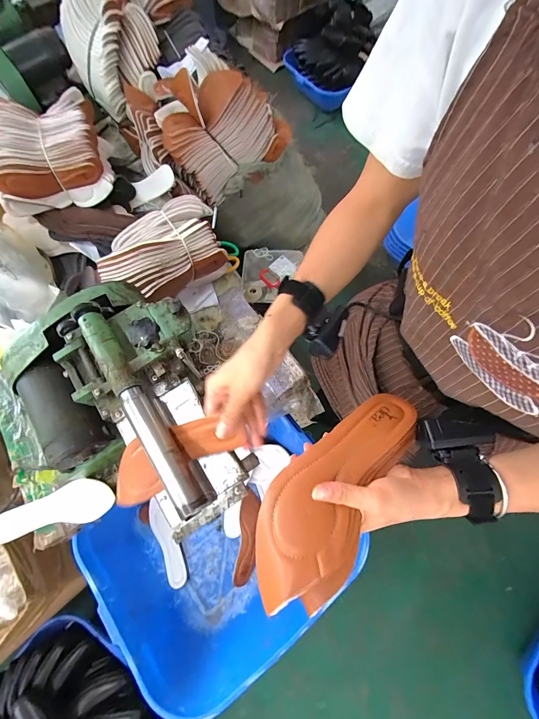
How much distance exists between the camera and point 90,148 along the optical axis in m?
0.70

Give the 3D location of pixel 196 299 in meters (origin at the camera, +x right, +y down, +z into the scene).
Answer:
(-0.175, -0.143, 0.745)

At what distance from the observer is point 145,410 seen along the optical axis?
41.0cm

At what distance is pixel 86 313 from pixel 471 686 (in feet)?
5.79

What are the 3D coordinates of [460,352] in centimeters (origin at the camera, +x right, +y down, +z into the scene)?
(16.9, -0.6, 27.7)

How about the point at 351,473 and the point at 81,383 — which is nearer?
the point at 351,473

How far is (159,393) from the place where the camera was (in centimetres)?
45.9

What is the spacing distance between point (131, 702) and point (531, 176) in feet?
4.39

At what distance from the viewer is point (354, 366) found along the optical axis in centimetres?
47.9

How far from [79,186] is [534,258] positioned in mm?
894

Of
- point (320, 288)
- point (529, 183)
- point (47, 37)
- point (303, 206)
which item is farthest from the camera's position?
point (303, 206)

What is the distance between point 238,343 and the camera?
72.9 centimetres

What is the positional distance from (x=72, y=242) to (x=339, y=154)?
165.1 centimetres

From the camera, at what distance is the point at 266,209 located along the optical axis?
1.12m

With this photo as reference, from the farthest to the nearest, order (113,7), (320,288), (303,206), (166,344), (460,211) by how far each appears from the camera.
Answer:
(303,206) > (113,7) > (166,344) > (320,288) > (460,211)

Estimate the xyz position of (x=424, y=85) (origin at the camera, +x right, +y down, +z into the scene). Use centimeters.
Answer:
(11.7, -20.6, 23.6)

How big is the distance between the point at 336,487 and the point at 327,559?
0.186 ft

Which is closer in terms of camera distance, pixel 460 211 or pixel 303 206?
pixel 460 211

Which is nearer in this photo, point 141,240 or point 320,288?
point 320,288

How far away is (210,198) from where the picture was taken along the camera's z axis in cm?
93.6

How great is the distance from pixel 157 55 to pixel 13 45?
1.110ft

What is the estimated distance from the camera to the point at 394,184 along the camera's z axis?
0.34 m

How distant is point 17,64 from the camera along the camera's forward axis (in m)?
0.81
